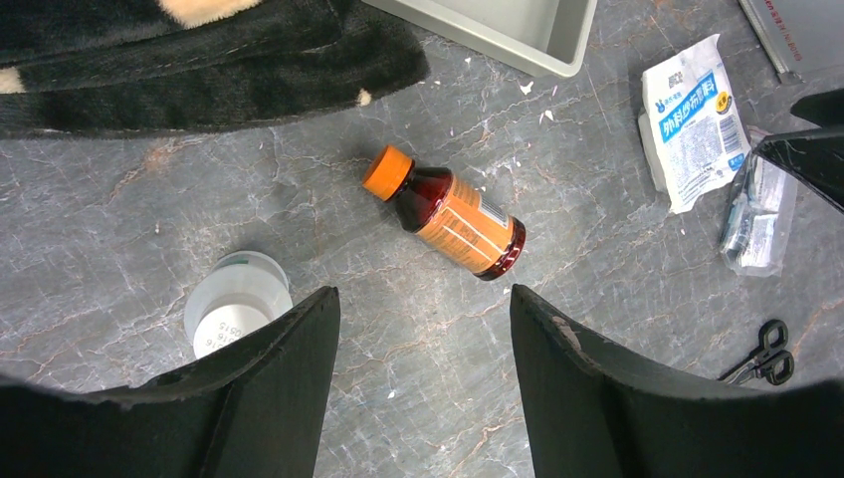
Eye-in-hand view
Query: check: width of the orange cap < 0.04 meters?
Result: Yes
Query: between the orange cap and the white bottle which is further from camera
Result: orange cap
Query: Could you tell me how far apart the orange cap near x=388, y=173 and the white bottle near x=237, y=312 really are? Use m.
Result: 0.111
